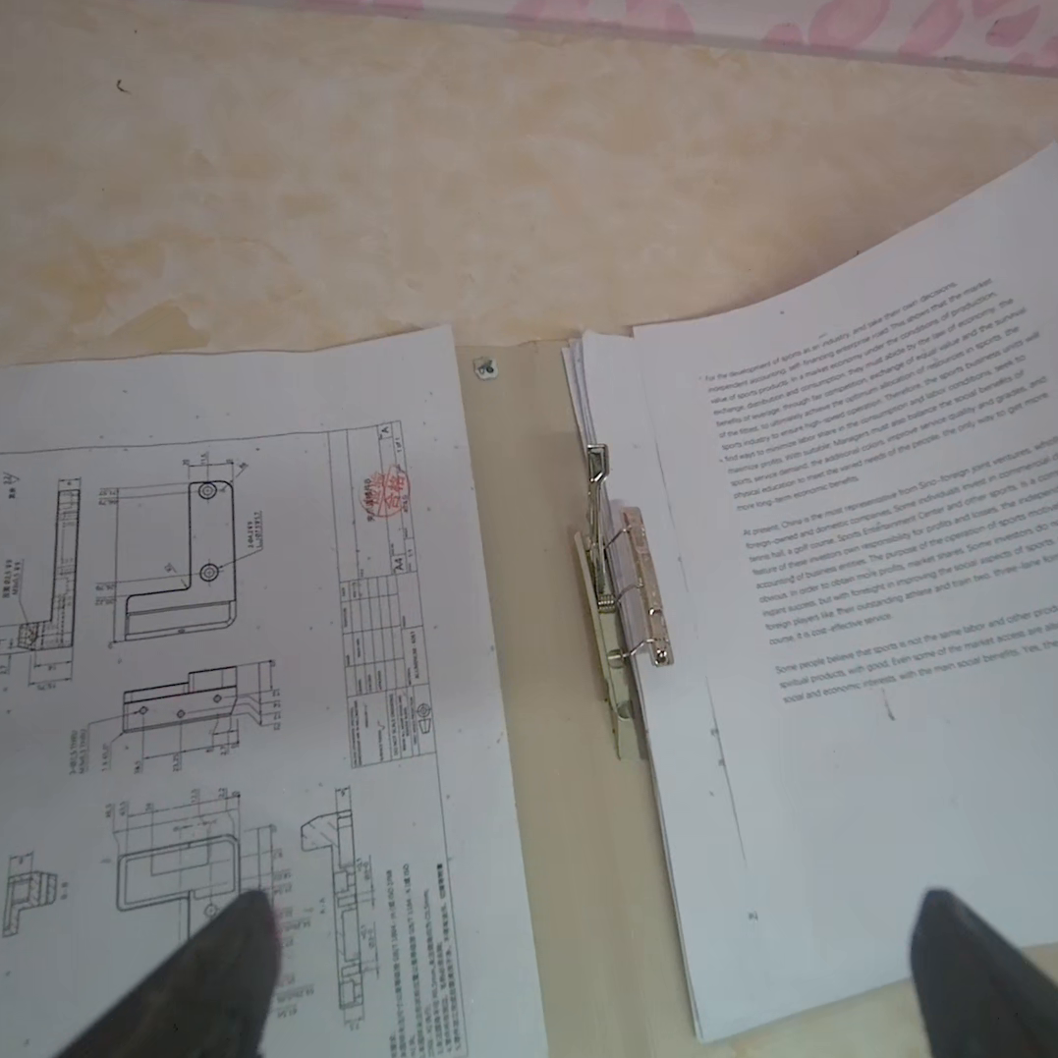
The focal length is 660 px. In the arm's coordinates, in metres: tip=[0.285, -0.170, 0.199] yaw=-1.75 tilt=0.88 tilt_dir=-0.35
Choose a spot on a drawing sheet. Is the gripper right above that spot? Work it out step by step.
Drawing sheet: at (216, 702)
Spot straight below the gripper: (490, 879)
Offset right in the image ≈ -0.113 m
Offset up in the image ≈ 0.062 m
Image right, in the arm's axes = (cos(yaw), sin(yaw)) = (cos(-1.75), sin(-1.75)) = (-0.178, -0.984)
Image up, in the arm's axes = (-sin(yaw), cos(yaw)) = (0.984, -0.178)
Move = offset right · image right + offset up · image up = -0.113 · (-0.178, -0.984) + 0.062 · (0.984, -0.178) = (0.081, 0.100) m
Goal = tip + move = (0.285, -0.170) + (0.081, 0.100) = (0.366, -0.070) m
Distance to move = √(0.081² + 0.100²) = 0.129 m
Lined up (within 0.02 m)? 0.129 ≥ 0.02, so no
